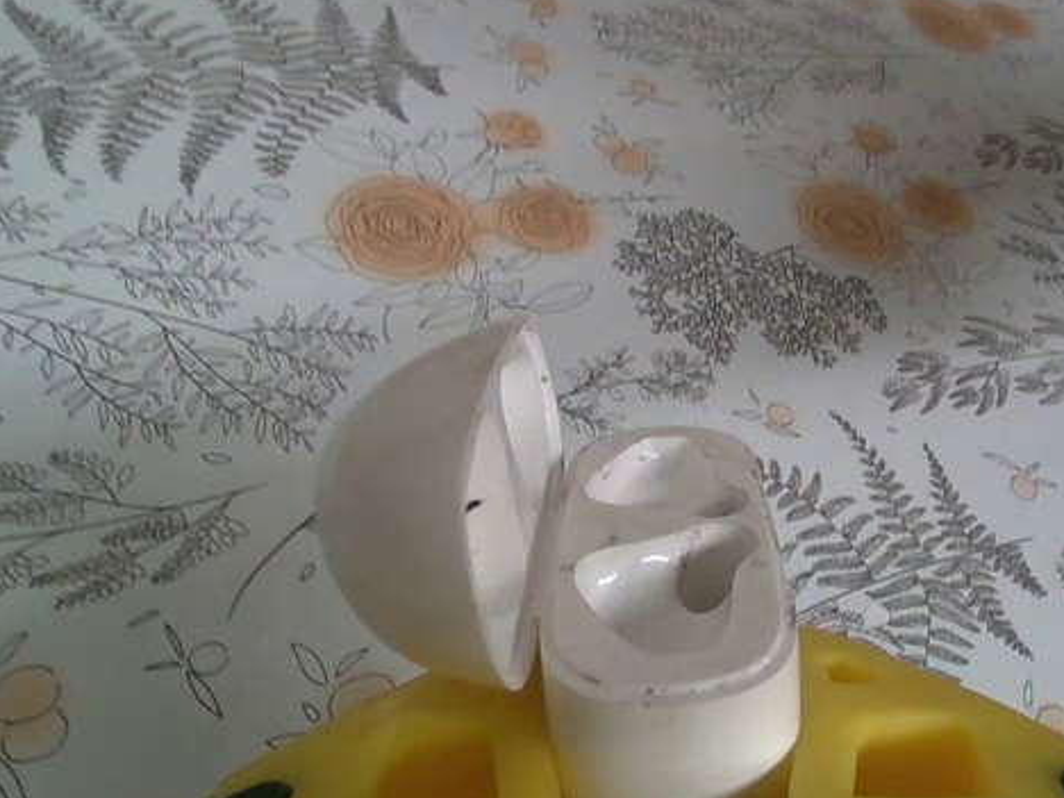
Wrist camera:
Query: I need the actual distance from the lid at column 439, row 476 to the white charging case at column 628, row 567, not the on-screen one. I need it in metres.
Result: 0.019 metres
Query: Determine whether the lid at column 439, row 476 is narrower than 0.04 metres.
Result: yes
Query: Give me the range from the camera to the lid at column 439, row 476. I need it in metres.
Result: 0.065 metres
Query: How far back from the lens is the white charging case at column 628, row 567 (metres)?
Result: 0.075 metres
